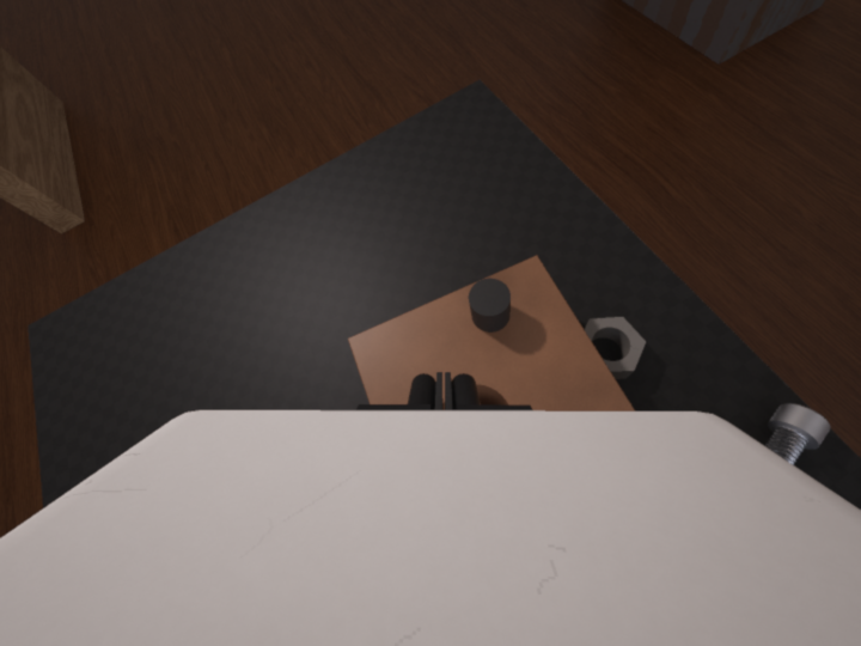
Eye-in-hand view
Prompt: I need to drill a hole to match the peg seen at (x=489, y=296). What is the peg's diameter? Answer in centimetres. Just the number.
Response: 2

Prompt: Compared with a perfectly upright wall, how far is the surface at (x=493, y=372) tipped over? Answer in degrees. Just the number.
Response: 90

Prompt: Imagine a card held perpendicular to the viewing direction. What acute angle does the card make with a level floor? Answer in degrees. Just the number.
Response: 25

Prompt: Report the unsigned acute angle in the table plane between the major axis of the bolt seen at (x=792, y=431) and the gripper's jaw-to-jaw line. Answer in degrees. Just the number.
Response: 47

